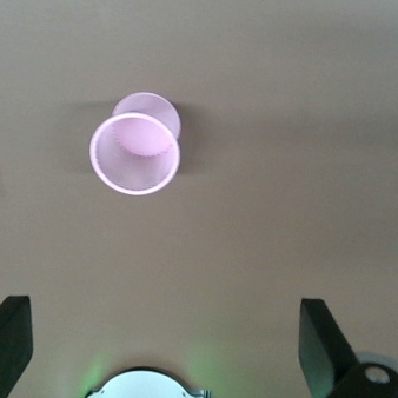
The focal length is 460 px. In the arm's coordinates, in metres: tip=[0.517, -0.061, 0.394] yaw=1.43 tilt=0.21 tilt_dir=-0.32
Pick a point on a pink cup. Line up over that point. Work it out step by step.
Pink cup: pixel (135, 145)
Where the gripper would land: (198, 107)
Gap right in the picture ≈ -0.078 m
Gap up in the picture ≈ -0.044 m
Picture right, in the arm's axes = (cos(yaw), sin(yaw)) = (cos(1.43), sin(1.43)) = (0.140, 0.990)
Picture up, in the arm's axes = (-sin(yaw), cos(yaw)) = (-0.990, 0.140)
Move = gap right × picture right + gap up × picture up = -0.078 × (0.140, 0.990) + (-0.044) × (-0.990, 0.140) = (0.033, -0.083) m
Goal = tip + move = (0.517, -0.061) + (0.033, -0.083) = (0.550, -0.144) m
Length of the move = √(0.033² + (-0.083)²) = 0.089 m
Lined up before the move (within 0.02 m)? 0.089 ≥ 0.02, so no
